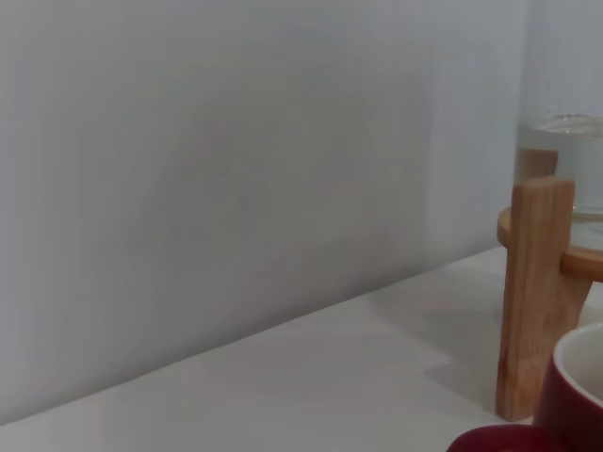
### If I'm looking through this camera, how far away is pixel 551,269 (millimetres)? A rough figure will do. Leave out the unit.
320

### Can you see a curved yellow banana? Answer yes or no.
No

### Find the depth of the wooden stand. Give it in millimetres. A rough figure will do. Leave out the unit.
319

### Work out how far pixel 242,97 is from the camera's viewpoint. Give it in millimetres. A rough figure will do. Leave out the unit.
394

